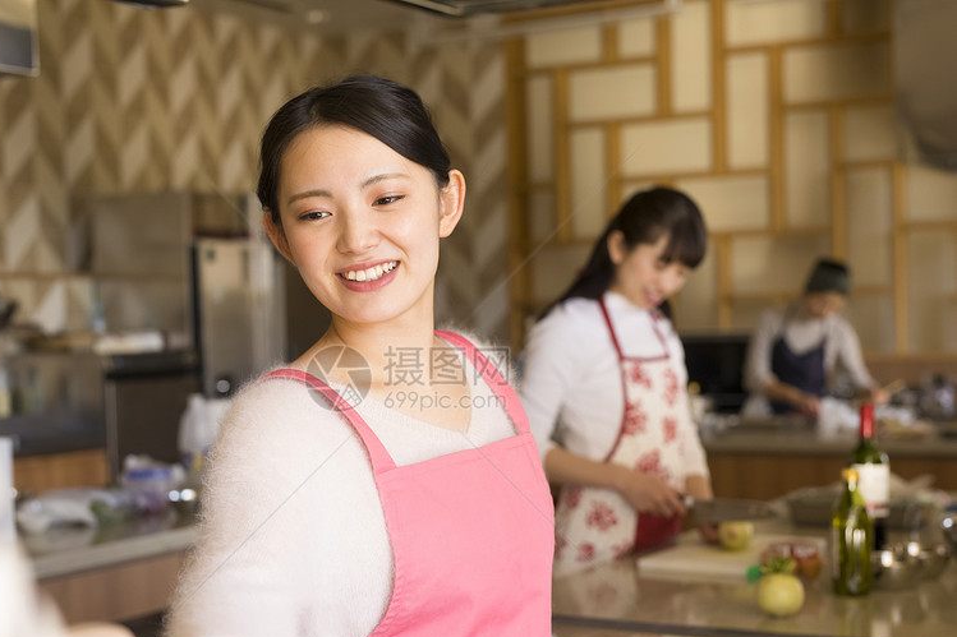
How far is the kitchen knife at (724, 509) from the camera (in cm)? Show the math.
Edge pixels: (688, 511), (777, 513)
Physical span parallel to the image plane ≈ 17.4 cm
Apparent span = √((777 - 688)² + (513 - 511)²) = 89 px
Focal length ≈ 1170 px
Distance = focal length · physical span / apparent span = 1170 · 17.4 / 89 = 228.7 cm
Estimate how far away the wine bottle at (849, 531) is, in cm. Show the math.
Edge pixels: (852, 467), (851, 596)
Physical span parallel to the image plane ≈ 21.4 cm
Apparent span = √((852 - 851)² + (596 - 467)²) = 129 px
Distance = focal length · physical span / apparent span = 1170 · 21.4 / 129 = 194.1 cm
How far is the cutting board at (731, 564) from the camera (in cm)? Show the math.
Edge pixels: (637, 559), (826, 556)
Physical span parallel to the image plane ≈ 35.7 cm
Apparent span = √((826 - 637)² + (559 - 556)²) = 189 px
Distance = focal length · physical span / apparent span = 1170 · 35.7 / 189 = 221.0 cm
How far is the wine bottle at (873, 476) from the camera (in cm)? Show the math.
Edge pixels: (864, 402), (881, 550)
Physical span parallel to the image plane ≈ 25.6 cm
Apparent span = √((881 - 864)² + (550 - 402)²) = 149 px
Distance = focal length · physical span / apparent span = 1170 · 25.6 / 149 = 201.0 cm
